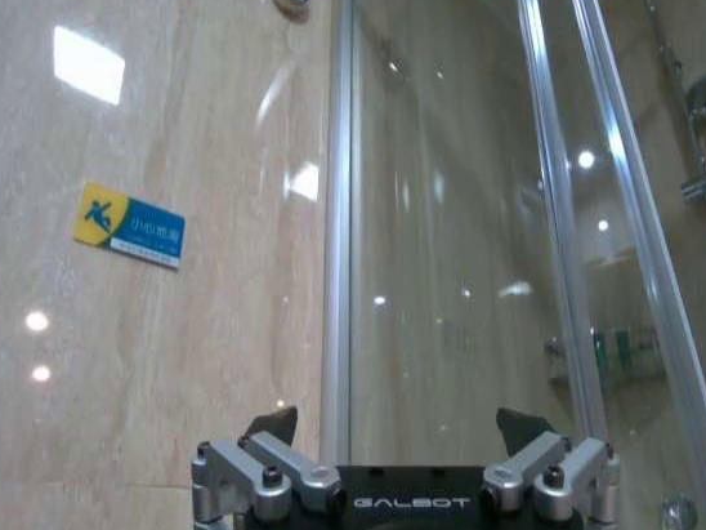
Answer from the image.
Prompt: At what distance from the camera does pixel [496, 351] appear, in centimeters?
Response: 47

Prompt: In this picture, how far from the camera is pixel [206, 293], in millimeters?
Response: 605

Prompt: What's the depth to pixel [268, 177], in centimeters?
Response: 73

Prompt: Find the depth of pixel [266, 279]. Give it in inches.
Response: 26

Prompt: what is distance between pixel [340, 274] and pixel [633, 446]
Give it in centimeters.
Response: 48

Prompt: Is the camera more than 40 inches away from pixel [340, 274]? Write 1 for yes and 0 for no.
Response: 0

